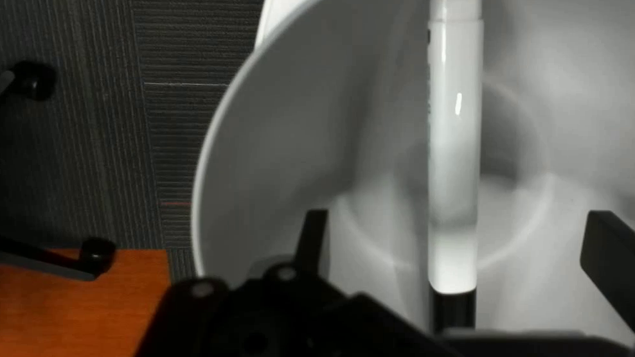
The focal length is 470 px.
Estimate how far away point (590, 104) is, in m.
0.184
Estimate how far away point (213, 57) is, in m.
0.880
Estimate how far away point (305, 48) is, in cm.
13.3
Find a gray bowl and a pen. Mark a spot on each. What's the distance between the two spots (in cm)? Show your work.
Gray bowl: pixel (632, 70), depth ≈ 16.0 cm
Pen: pixel (454, 148), depth ≈ 17.1 cm
Difference across the image ≈ 6.4 cm
Depth difference = 17.1 - 16.0 = 1.1 cm
Total distance = √(difference across the image² + depth difference²) = √(6.4² + 1.1²) = 6.5 cm
